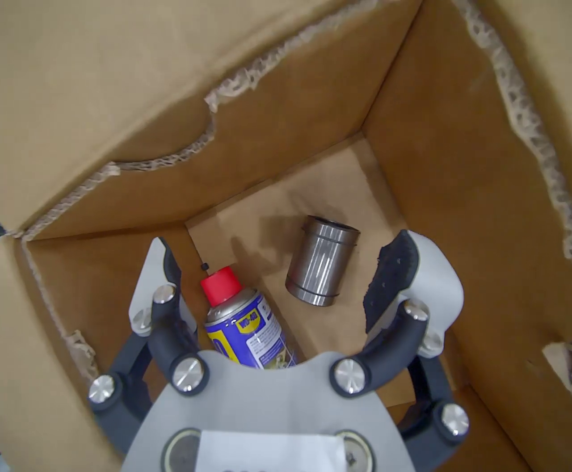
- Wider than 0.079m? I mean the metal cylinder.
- no
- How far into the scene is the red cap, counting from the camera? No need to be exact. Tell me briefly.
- Somewhere near 0.21m.
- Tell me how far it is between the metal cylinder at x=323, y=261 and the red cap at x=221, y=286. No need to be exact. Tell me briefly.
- Around 0.10m.
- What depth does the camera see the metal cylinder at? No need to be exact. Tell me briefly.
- Estimated at 0.17m.
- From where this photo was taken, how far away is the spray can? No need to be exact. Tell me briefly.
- Depth: 0.19m.
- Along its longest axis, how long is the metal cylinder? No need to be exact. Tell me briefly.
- It's about 0.07m long.
